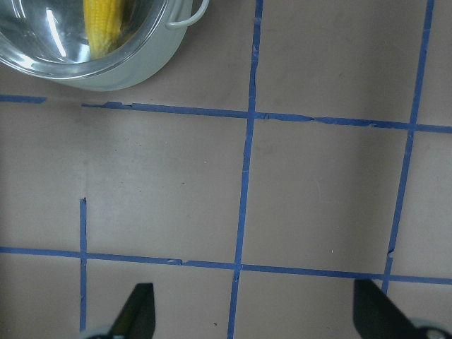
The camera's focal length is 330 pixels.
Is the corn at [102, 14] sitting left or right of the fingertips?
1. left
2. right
1. left
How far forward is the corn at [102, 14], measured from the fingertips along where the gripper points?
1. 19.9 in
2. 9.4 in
2. 9.4 in
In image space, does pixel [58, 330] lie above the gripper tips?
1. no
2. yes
1. no
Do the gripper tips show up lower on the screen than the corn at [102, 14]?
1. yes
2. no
1. yes
